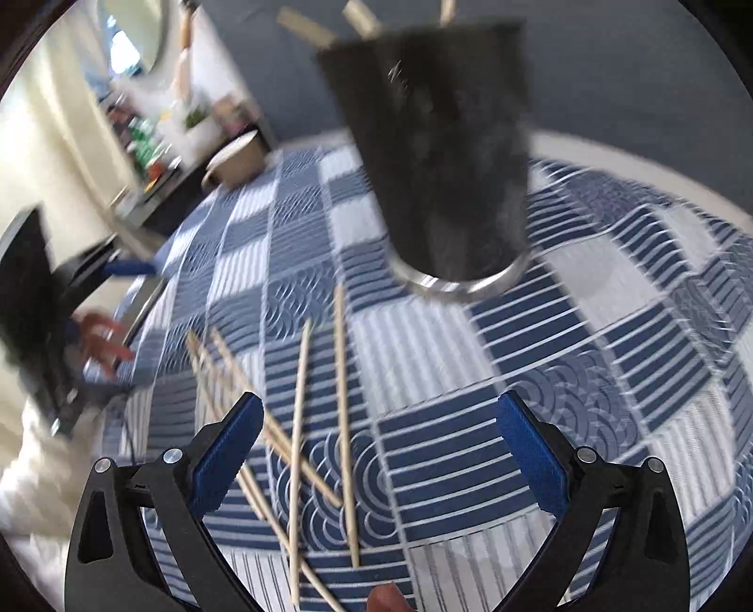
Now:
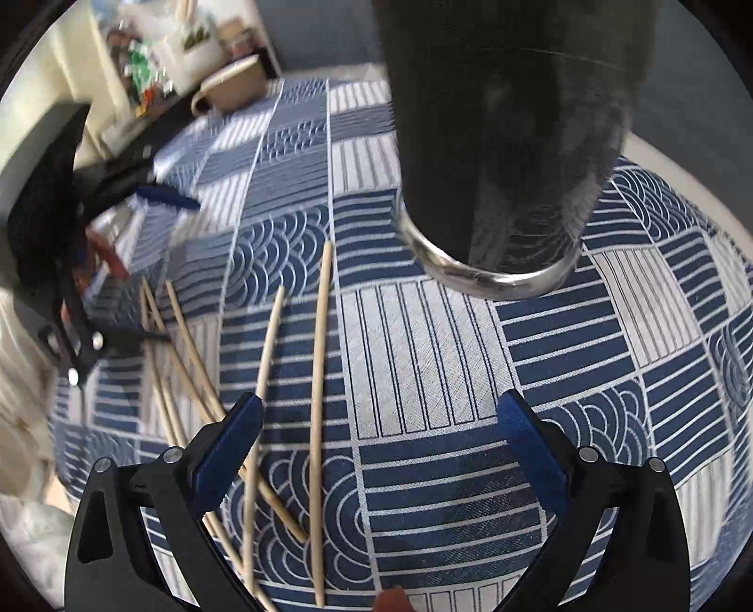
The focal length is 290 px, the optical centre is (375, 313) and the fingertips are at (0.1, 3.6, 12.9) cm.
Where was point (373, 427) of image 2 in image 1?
[386, 406]
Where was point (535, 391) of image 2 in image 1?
[506, 362]
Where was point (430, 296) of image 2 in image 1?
[419, 308]
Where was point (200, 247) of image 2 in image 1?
[235, 301]
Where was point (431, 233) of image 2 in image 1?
[412, 261]
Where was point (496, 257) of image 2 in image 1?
[459, 271]
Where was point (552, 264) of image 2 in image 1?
[506, 268]
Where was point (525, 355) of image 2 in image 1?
[495, 337]
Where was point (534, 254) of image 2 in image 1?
[486, 263]
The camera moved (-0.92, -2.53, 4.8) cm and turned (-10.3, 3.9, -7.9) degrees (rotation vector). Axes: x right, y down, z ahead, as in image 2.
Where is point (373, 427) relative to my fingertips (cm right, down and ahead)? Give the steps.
Same point in image 1: (386, 406)
Lens distortion: small
Without the rotation = (386, 406) rotated by (10.3, -3.9, 7.9) degrees = (357, 351)
Shift in y = 351 - 427 = -76 px
Pixels from centre = 351 - 313 = 38 px
Depth = (focal length * move down - pixels from centre * move ahead) / shift = (290 * (-2.53) - 38 * 4.8) / (-76) = (-733.7 - 182.4) / (-76) = -916.1 / (-76) = 12.1 cm
Right of the camera ~ -0.1 cm
Down from the camera ~ 5.0 cm
Offset = (right, down, depth) - fingertips = (-0.1, 5.0, 12.1) - (0.1, 3.6, 12.9) = (-0.2, 1.4, -0.8) cm
Between the fingers? maybe
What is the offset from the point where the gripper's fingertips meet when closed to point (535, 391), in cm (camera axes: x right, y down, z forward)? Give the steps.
Same point in image 1: (506, 362)
Lens distortion: large, but it has little effect on this depth
Without the rotation = (506, 362) rotated by (10.3, -3.9, 7.9) degrees = (477, 324)
Shift in y = 324 - 391 = -67 px
Pixels from centre = 324 - 313 = 11 px
Depth = (focal length * move down - pixels from centre * move ahead) / shift = (290 * (-2.53) - 11 * 4.8) / (-67) = (-733.7 - 52.8) / (-67) = -786.5 / (-67) = 11.7 cm
Right of the camera ~ 7.4 cm
Down from the camera ~ 3.6 cm
Offset = (right, down, depth) - fingertips = (7.4, 3.6, 11.7) - (0.1, 3.6, 12.9) = (7.3, 0.0, -1.2) cm
Between the fingers? no
